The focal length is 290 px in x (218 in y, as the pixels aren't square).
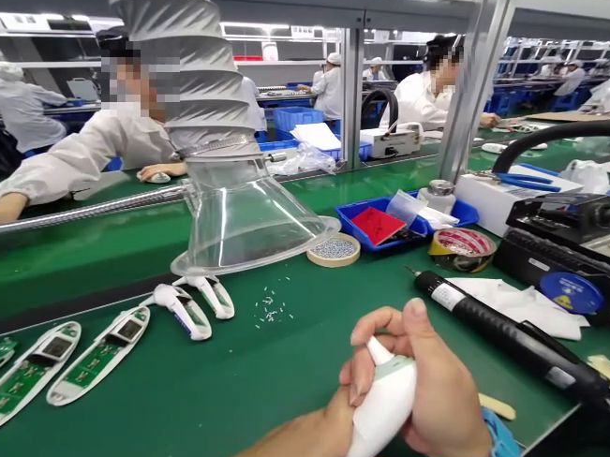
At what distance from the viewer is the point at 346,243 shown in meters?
0.482

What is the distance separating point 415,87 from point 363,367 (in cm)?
144.6

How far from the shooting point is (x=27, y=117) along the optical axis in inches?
100.42

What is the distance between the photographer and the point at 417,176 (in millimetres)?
1137

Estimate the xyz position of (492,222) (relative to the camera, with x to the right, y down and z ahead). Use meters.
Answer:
(0.327, -0.015, 0.493)

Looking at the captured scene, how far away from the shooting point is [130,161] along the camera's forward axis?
927 millimetres

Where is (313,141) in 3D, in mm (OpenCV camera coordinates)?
(32, -407, 996)

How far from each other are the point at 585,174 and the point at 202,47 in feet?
2.188

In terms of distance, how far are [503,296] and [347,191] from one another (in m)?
0.624

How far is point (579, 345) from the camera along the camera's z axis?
1.050 feet

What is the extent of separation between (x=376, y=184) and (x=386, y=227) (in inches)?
24.29

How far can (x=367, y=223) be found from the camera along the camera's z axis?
1.591ft

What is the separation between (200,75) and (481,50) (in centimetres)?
41.1

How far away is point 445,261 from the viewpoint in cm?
42.7

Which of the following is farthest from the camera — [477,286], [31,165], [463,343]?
[31,165]

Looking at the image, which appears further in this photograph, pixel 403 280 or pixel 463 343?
pixel 403 280

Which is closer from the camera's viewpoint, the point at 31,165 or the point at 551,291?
the point at 551,291

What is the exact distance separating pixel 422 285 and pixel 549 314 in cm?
14.4

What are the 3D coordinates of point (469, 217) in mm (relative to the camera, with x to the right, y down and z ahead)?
(292, -27, 504)

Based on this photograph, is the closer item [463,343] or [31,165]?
[463,343]

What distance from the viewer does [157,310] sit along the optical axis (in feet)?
1.272

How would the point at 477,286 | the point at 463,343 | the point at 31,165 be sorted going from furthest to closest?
the point at 31,165, the point at 477,286, the point at 463,343

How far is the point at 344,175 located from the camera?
88.9cm
